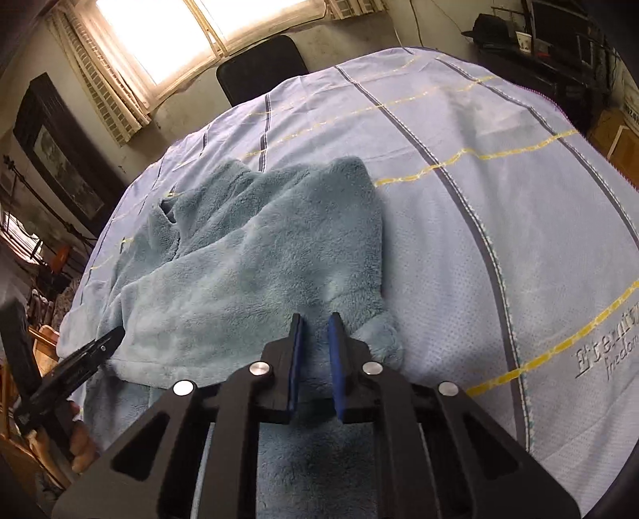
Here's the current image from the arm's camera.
Input: Guess how far the surface at <340, 307> is from the lens. Answer in a sentence.
Output: It's 114 mm away.
Input: Estimate how far from the lens the pale blue sheet at <499, 179> is. Answer in a sentence.
Output: The pale blue sheet at <499, 179> sits about 140 mm away.
Input: Compute the depth of the surface at <469, 163> in camera coordinates. Tell me briefly.
Output: Depth: 157 mm.
Input: Does the camera see the surface at <247, 138> at a greater distance than the surface at <325, 348>? Reply YES or NO.
Output: YES
Input: Are the camera and the surface at <454, 336> more than 200 mm apart? Reply YES or NO.
Output: NO
